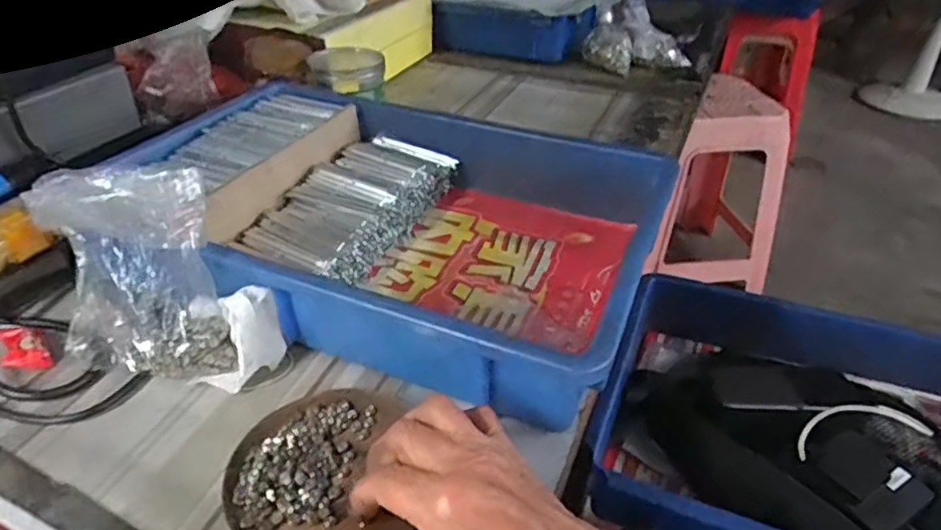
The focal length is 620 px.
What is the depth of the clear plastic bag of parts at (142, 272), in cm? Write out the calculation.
Edge pixels: (22, 201), (204, 201)
Actual size ≈ 12.1 cm
Size in the image = 204 - 22 = 182 px
Distance from the camera = focal length × actual size / size in the image = 620 × 12.1 / 182 = 41.2 cm
